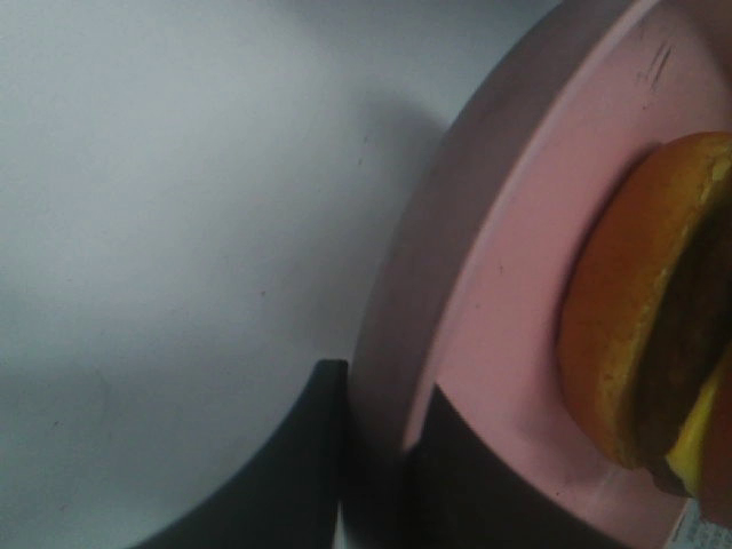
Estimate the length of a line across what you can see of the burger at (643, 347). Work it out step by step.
Physical span: about 7.2 cm
Opposite edges: (643, 160), (643, 467)
Span in pixels = 467 - 160 = 307 px
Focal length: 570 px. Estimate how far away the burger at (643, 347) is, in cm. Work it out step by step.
Distance from the camera = focal length * physical span / span in pixels = 570 * 7.2 / 307 = 13.4 cm
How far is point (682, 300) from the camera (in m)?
0.127
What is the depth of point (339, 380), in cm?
10.4
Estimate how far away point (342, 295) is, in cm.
25.8
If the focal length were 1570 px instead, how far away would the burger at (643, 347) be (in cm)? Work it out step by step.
Distance from the camera = focal length * physical span / span in pixels = 1570 * 7.2 / 307 = 36.8 cm
